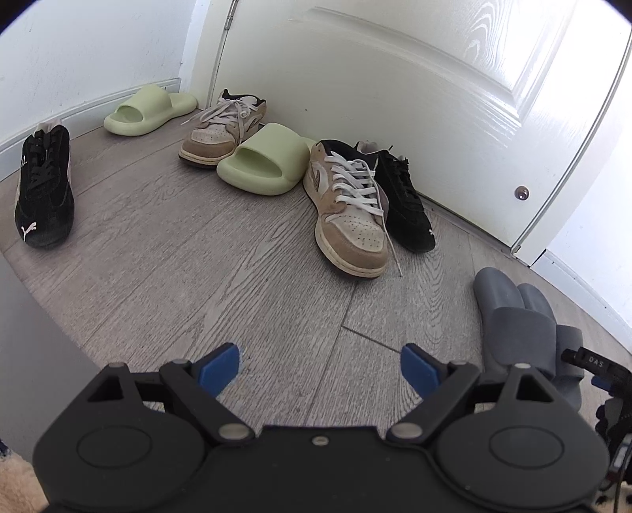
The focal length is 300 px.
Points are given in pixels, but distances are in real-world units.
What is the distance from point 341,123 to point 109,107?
519mm

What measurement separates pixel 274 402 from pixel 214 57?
0.723 m

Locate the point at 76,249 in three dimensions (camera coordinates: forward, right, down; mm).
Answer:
(248, -282, -30)

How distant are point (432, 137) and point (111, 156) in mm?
618

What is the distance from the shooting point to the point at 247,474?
4.7 cm

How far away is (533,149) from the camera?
0.451 metres

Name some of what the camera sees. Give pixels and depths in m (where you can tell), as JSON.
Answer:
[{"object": "tan sneaker", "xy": [350, 213], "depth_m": 0.365}, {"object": "grey panel", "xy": [32, 355]}, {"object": "green slide", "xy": [269, 164], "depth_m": 0.434}, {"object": "white door", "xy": [395, 79], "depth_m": 0.471}, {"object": "black sneaker", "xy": [403, 205], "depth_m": 0.453}]

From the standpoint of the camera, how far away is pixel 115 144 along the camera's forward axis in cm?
41.1

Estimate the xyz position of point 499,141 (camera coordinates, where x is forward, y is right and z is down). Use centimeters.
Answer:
(47.4, 37.0, -27.5)

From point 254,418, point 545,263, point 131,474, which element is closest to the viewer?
point 131,474

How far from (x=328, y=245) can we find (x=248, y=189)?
160 millimetres

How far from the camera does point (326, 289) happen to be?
1.125ft

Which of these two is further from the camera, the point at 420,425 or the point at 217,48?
the point at 217,48

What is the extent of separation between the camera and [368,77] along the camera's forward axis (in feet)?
1.590

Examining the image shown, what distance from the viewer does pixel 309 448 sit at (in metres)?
0.056

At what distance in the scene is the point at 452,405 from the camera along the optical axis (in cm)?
6.9

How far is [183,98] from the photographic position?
0.552 meters

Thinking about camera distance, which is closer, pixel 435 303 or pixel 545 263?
pixel 435 303
